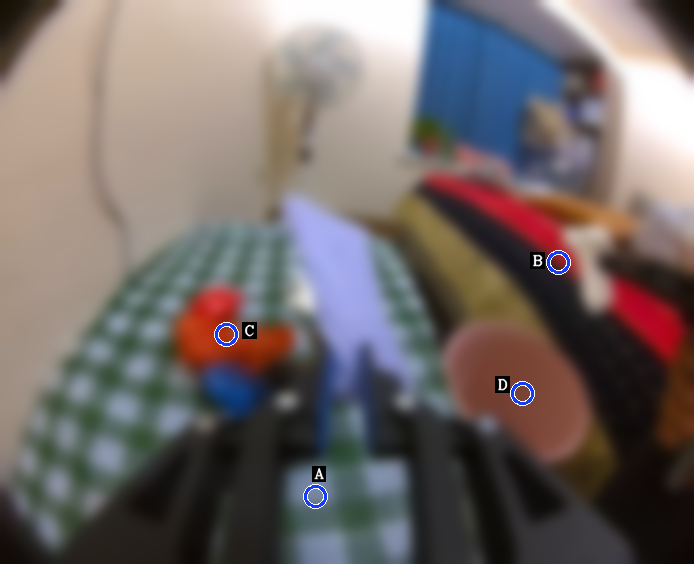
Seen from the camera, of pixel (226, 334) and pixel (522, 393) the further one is pixel (522, 393).
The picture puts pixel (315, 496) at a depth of 15.5 centimetres.
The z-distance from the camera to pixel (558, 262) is 36.6 centimetres.
